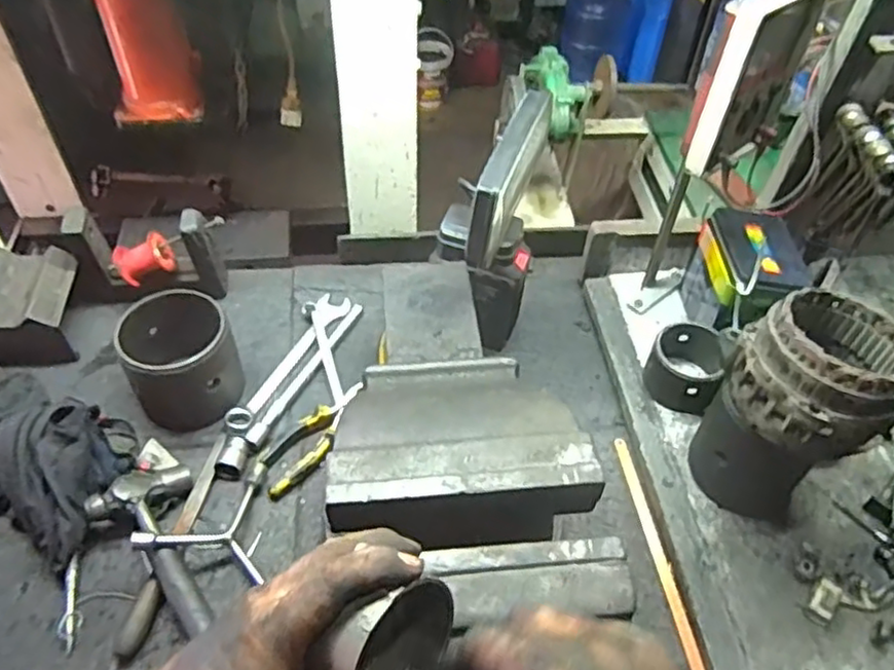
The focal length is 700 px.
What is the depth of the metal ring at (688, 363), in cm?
83.2
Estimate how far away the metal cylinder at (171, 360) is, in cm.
84.3
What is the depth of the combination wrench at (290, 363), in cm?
90.4
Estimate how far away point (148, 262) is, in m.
0.890
